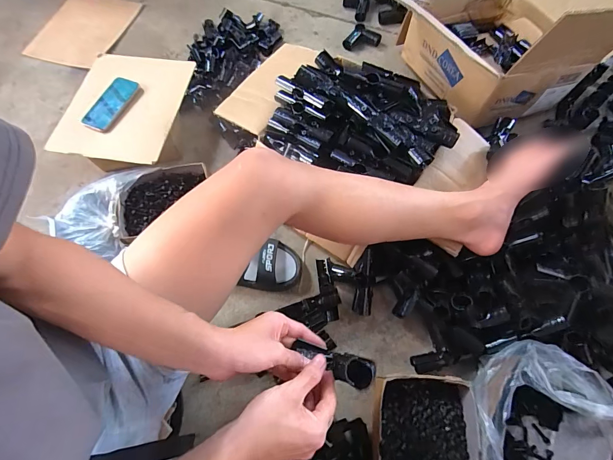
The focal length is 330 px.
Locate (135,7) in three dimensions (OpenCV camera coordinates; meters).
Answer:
(-0.576, -0.749, 1.105)

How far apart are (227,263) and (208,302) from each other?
6.8cm

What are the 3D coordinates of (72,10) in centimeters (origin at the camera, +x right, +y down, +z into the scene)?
(-77.7, -72.7, 108.7)

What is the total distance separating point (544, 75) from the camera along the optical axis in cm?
66.3

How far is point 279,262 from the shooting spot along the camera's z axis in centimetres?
69.4

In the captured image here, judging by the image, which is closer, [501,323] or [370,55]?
[501,323]

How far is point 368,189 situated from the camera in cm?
52.6

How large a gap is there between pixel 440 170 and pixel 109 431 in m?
0.644

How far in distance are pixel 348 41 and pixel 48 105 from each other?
2.863 ft

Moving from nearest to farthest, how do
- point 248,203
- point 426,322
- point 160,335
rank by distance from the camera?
1. point 160,335
2. point 248,203
3. point 426,322

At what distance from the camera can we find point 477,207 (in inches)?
21.13

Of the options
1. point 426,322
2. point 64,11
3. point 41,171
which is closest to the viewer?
point 426,322

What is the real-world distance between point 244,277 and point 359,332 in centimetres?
25.7

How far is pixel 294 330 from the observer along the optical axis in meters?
0.440

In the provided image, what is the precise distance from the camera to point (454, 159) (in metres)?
0.637

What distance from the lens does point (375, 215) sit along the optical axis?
1.715 ft

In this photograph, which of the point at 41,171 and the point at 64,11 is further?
the point at 64,11

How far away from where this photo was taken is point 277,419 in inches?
13.34

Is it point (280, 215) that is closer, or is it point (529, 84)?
point (280, 215)

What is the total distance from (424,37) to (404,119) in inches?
13.04

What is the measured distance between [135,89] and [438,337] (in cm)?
87.2

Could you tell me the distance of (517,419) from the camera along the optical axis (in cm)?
57.6

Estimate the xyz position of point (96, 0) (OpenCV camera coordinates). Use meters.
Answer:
(-0.704, -0.769, 1.101)
